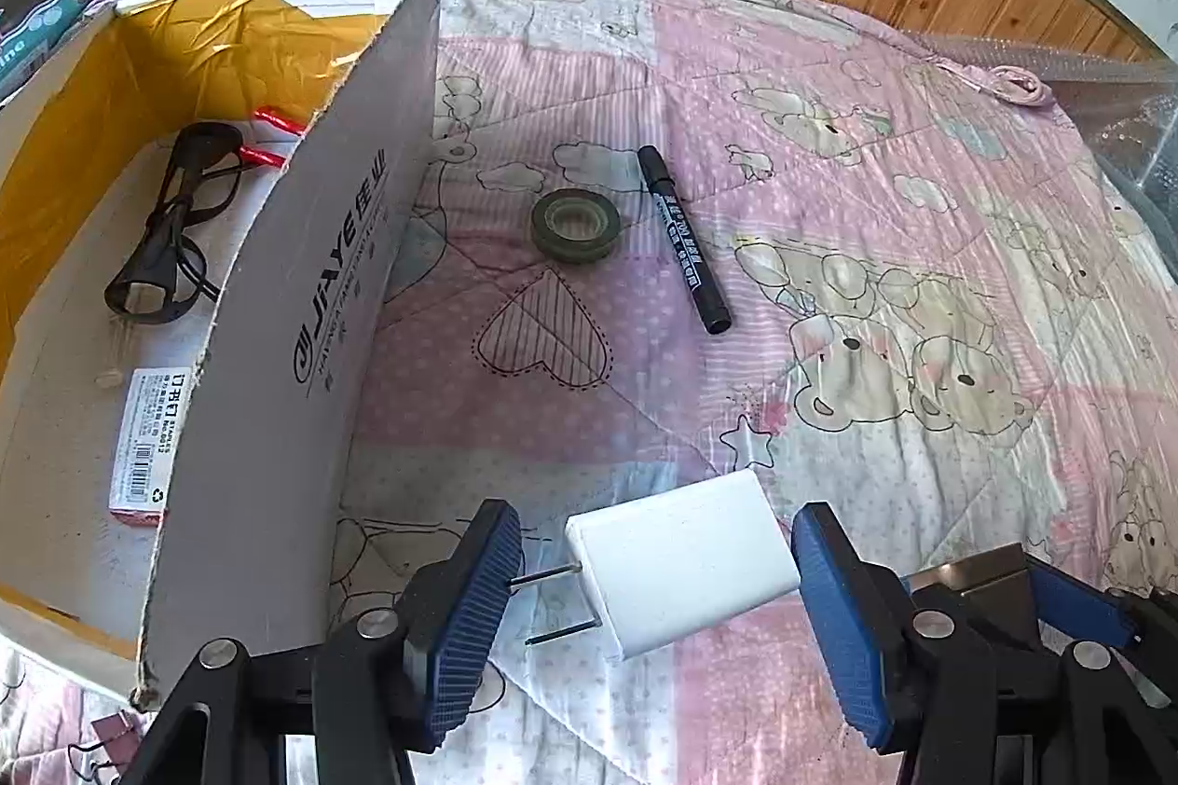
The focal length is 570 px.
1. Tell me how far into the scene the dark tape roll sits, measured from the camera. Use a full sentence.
The dark tape roll appears at a camera distance of 30 cm.
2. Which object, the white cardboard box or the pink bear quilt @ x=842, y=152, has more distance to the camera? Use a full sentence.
Of the white cardboard box and the pink bear quilt, the more remote from the camera is the pink bear quilt.
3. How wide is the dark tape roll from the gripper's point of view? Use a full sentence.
The estimated width of the dark tape roll is 5 cm.
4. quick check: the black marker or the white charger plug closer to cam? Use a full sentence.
Between the black marker and the white charger plug, the one more in the foreground is the white charger plug.
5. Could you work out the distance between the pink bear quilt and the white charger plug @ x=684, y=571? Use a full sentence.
The segment joining the pink bear quilt and the white charger plug has a length of 40 cm.
